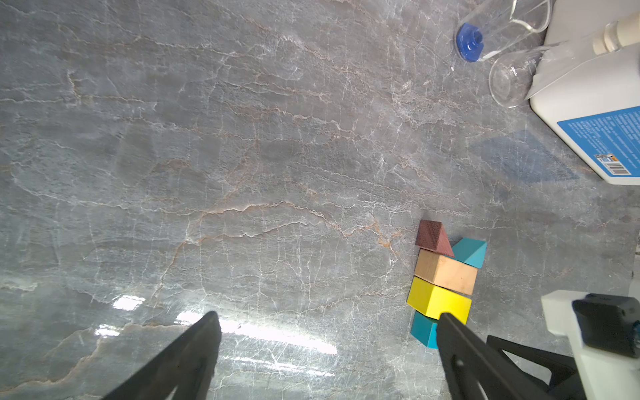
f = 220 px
Relative to my fingers, the yellow cube is on my right.
The depth of the yellow cube is 0.22 m.
